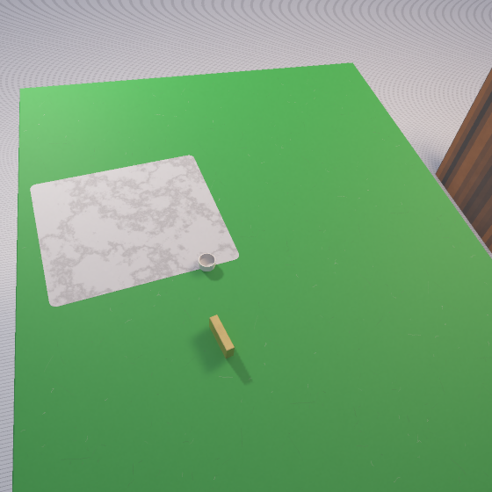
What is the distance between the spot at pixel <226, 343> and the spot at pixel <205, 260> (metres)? approximately 0.188 meters
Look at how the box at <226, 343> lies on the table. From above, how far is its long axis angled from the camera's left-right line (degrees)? approximately 63 degrees
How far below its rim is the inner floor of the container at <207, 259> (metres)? approximately 0.012 meters
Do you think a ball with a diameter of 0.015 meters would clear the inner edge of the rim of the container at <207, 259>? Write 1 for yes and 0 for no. 1
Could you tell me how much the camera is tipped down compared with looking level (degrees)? approximately 51 degrees
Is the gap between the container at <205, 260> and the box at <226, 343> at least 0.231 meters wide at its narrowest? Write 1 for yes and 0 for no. 0
